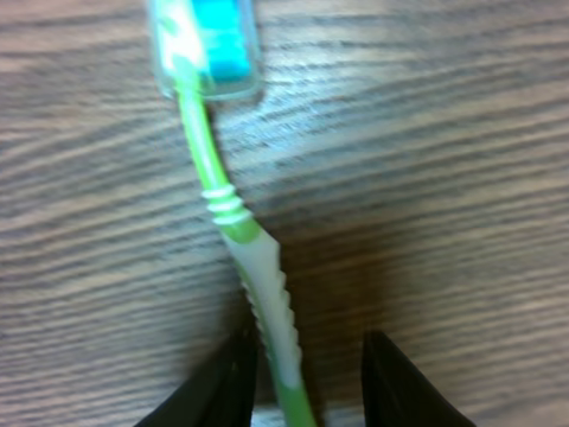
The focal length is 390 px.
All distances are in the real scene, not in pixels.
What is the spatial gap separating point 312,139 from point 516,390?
8.9 cm

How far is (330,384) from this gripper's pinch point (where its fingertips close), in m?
0.017

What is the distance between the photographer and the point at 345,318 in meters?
0.103

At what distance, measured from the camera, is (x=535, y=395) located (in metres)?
0.103

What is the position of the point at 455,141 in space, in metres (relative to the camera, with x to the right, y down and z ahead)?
(0.046, -0.019, 0.101)

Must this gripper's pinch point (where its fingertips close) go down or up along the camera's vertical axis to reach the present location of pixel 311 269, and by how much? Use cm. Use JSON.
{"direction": "up", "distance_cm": 1.9}

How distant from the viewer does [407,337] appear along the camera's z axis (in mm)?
103

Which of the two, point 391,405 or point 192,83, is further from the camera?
point 192,83

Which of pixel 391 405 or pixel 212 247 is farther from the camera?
pixel 212 247

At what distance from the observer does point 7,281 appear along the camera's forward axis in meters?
0.104

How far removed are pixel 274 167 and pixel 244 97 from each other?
20mm

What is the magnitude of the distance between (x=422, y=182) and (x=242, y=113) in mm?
51

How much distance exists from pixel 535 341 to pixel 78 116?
13.7 cm

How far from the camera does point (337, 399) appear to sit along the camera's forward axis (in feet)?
0.342

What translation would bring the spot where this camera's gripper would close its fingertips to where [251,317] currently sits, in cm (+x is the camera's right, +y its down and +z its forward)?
(-1.3, -0.7, 0.9)

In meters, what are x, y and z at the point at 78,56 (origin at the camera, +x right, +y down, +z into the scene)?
(-0.053, -0.041, 0.102)

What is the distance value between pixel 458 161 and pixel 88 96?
3.90 inches

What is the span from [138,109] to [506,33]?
0.100 m

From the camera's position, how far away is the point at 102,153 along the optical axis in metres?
0.102

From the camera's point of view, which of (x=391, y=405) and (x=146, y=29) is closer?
(x=391, y=405)

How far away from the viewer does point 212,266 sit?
0.103m

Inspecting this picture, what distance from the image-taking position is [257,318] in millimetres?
103

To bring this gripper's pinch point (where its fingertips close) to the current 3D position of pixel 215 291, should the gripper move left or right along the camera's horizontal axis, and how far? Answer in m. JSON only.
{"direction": "left", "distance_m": 0.023}

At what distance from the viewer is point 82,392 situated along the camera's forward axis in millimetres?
105

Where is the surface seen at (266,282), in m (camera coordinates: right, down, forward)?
(-0.005, 0.018, 0.100)
